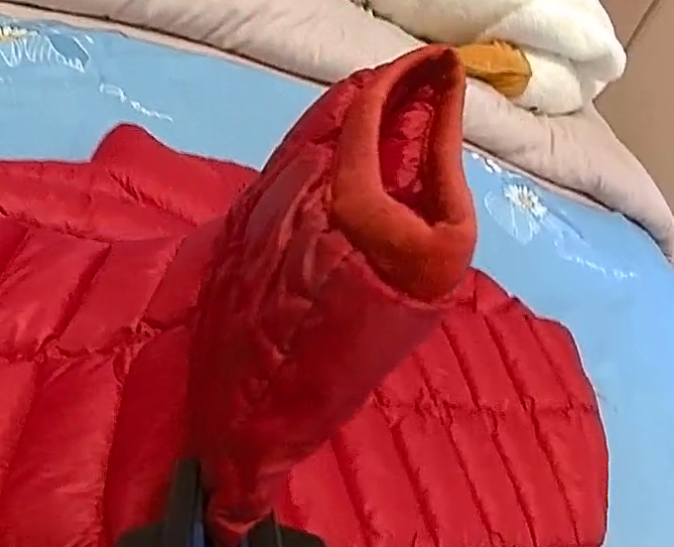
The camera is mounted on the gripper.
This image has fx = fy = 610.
Looking at this photo, is the point at column 609, row 398 or the point at column 658, row 95 farther from where the picture was taken?
Answer: The point at column 658, row 95 is farther.
the depth at the point at column 187, row 531?
Answer: That's 8.1 cm.
By how much does the camera's distance to the point at column 82, row 113 exceed its distance to the point at column 307, row 516?
Answer: Around 18.9 cm deeper.
Which has the larger depth value, the point at column 627, row 100 or the point at column 634, row 221?
Answer: Probably the point at column 627, row 100.
Measure the straight-line distance from the point at column 187, row 531 to the point at column 609, row 398.
Answer: Just about 47.6 cm.
